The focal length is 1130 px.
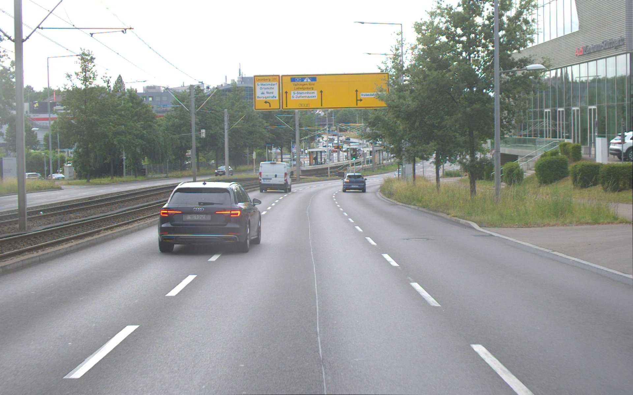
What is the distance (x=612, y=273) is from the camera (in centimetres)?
1756

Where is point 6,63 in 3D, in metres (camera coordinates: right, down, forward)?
(-21.56, -9.06, 78.97)

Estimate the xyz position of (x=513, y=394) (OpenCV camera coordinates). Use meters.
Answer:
(1.42, 1.42, 8.04)

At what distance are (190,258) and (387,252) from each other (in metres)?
4.06

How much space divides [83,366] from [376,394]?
8.45 ft

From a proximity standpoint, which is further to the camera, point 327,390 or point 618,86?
point 618,86

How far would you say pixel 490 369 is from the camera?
29.5 ft

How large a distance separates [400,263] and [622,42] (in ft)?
199

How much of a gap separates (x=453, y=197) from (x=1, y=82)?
139ft

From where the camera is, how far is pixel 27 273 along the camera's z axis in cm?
1758

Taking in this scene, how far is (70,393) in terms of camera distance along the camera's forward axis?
7917 mm

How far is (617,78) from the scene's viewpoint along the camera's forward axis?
79022 millimetres

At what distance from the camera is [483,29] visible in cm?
4167

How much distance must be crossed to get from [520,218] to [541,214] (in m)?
1.24

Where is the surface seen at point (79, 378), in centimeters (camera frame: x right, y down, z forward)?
(-177, 138, 851)

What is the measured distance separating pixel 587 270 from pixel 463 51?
2743 cm

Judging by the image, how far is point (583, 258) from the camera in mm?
20563

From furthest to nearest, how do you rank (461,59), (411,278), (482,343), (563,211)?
(461,59) → (563,211) → (411,278) → (482,343)

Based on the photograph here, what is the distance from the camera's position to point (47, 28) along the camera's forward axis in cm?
3318

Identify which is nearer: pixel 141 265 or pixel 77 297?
pixel 77 297

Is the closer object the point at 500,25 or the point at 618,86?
the point at 500,25

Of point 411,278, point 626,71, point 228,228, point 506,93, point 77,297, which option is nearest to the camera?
point 77,297

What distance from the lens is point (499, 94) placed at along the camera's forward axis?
4184 cm
